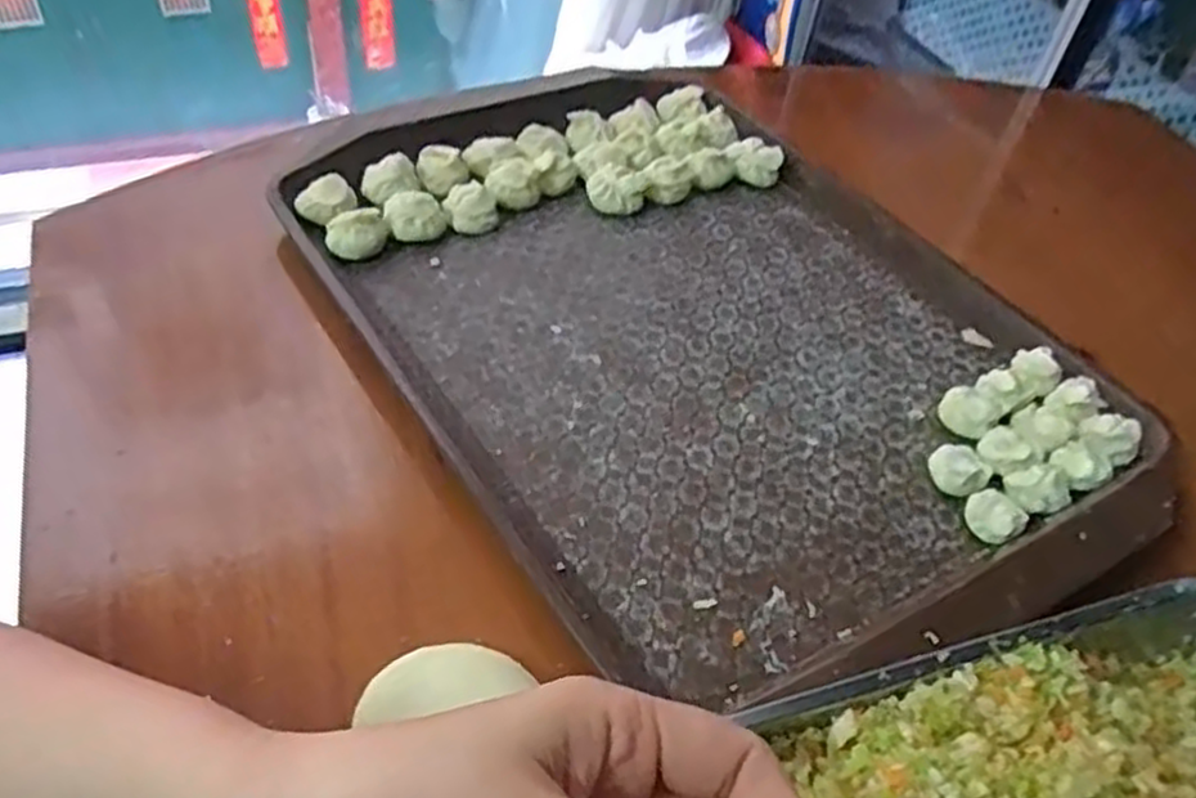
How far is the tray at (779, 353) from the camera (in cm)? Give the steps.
Endpoints: (271, 194), (1172, 519)
Physical size: about 47.0 cm
Size in pixels = sqrt((1172 - 271)^2 + (519 - 194)^2) = 958 px
Focal length: about 900 px
Depth = focal length * physical size / size in pixels = 900 * 47.0 / 958 = 44.2 cm
